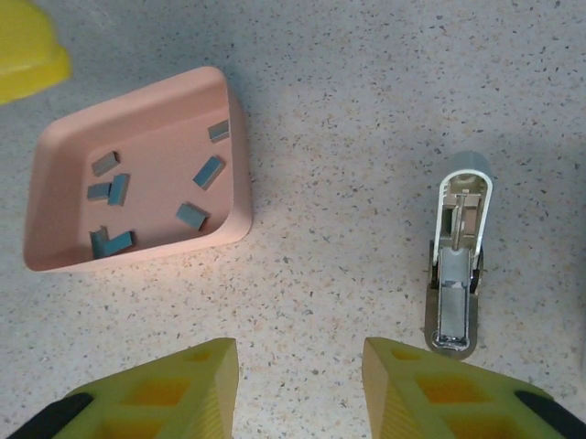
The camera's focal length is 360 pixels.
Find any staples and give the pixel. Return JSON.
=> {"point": [209, 171]}
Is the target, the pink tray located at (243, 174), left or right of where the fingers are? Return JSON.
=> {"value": "left"}
